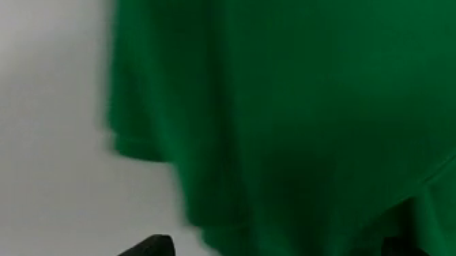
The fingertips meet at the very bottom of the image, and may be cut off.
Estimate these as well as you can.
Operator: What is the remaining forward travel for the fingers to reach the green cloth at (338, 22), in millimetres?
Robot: around 31 millimetres
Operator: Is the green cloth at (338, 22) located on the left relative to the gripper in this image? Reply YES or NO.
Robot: NO
